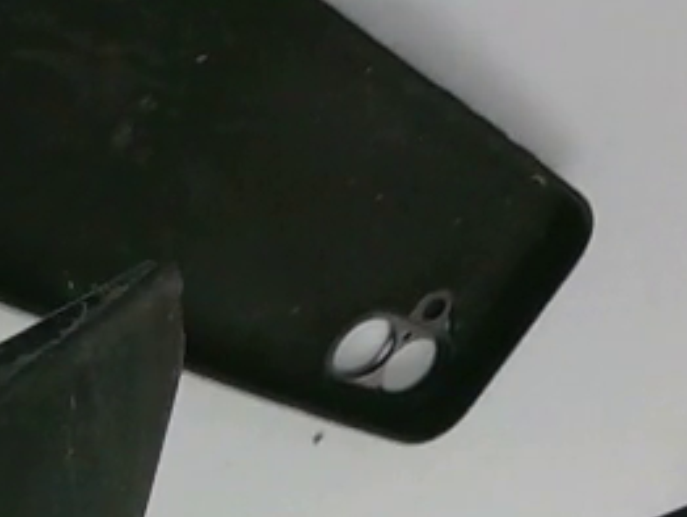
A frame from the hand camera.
The photo places the spot at column 74, row 185 at a depth of 19.0 centimetres.
The photo places the spot at column 565, row 358 at a depth of 28.9 centimetres.
The photo places the spot at column 407, row 3 at a depth of 20.5 centimetres.
The photo places the spot at column 53, row 87 at a depth of 17.9 centimetres.
The photo places the spot at column 591, row 1 at a depth of 22.6 centimetres.
The photo places the spot at column 106, row 334 at a depth of 12.6 centimetres.
